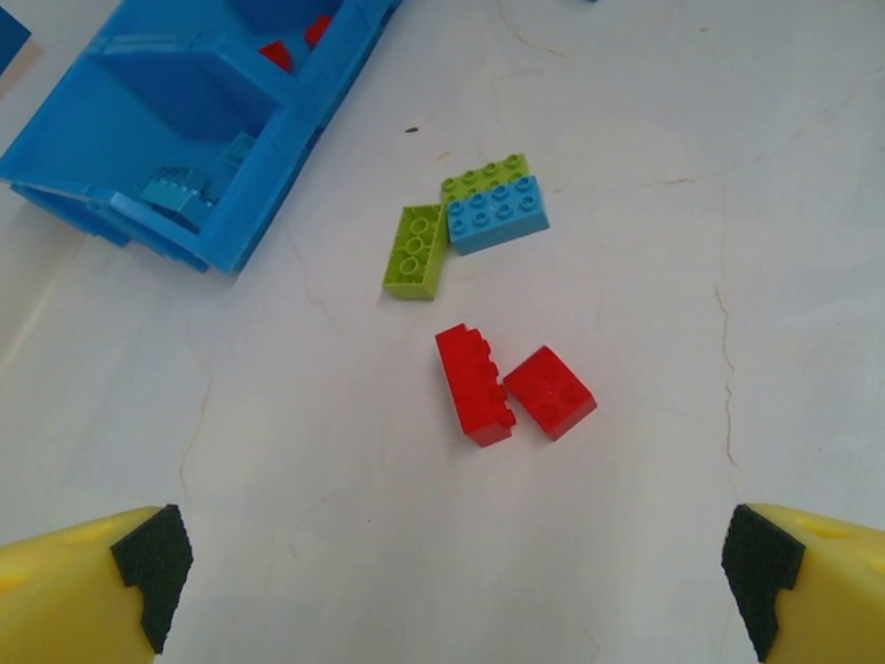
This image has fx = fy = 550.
Q: width of the blue brick at x=499, y=215 more than 20 mm? (yes/no)
A: yes
Q: From the blue brick at x=499, y=215, in which camera directions and by how much does the blue tray at x=173, y=90 lie? Left/right, up/down, forward/back please. (in millimeters)
A: left 283 / up 145 / forward 142
